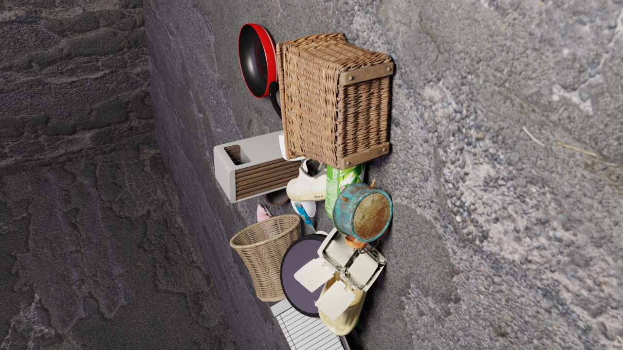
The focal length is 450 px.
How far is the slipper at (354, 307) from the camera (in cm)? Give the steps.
Edge pixels: (361, 290), (331, 332)
Physical size across the view ≈ 12.4 cm
Size in pixels = √((361 - 331)² + (332 - 290)²) = 52 px
Distance from the camera = focal length · physical size / size in pixels = 450 · 12.4 / 52 = 107.3 cm
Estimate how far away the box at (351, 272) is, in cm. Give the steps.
Edge pixels: (375, 246), (320, 310)
Physical size across the view ≈ 18.9 cm
Size in pixels = √((375 - 320)² + (310 - 246)²) = 84 px
Distance from the camera = focal length · physical size / size in pixels = 450 · 18.9 / 84 = 101.2 cm
